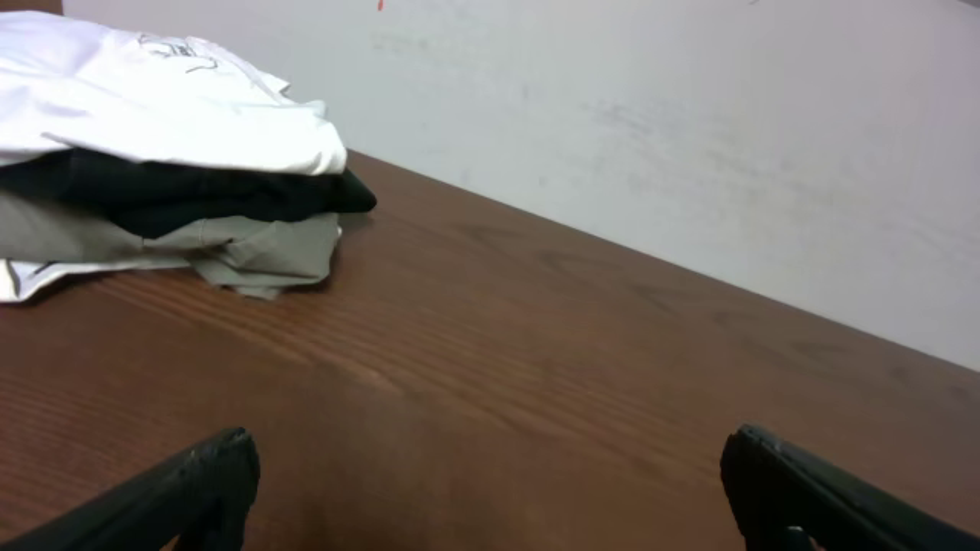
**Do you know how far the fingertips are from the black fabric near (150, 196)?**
10.9 inches

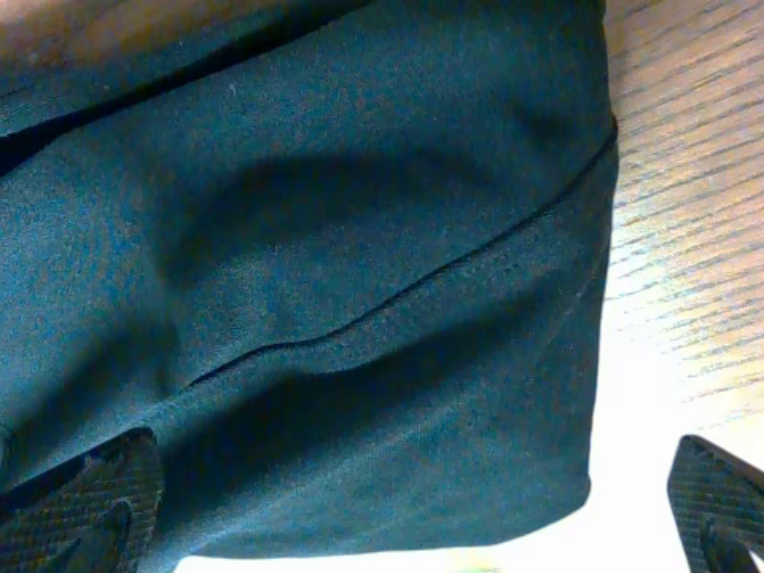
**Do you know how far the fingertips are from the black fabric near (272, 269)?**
1.8 inches

